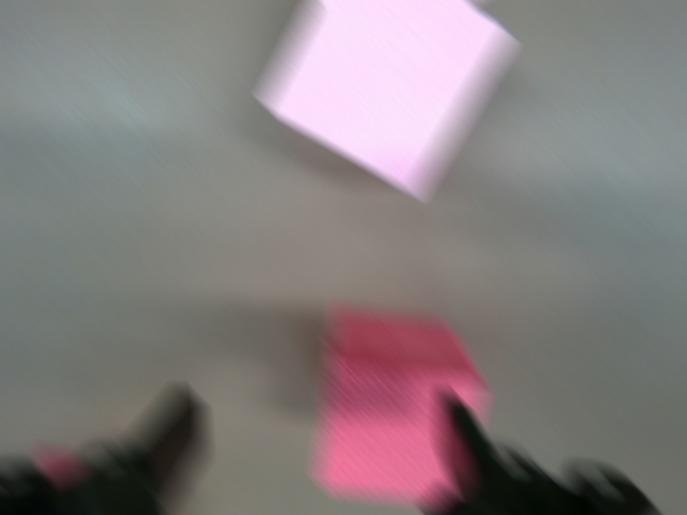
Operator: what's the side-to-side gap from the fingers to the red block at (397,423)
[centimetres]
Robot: right by 3.0 cm
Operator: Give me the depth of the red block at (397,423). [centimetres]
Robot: ~16.8 cm
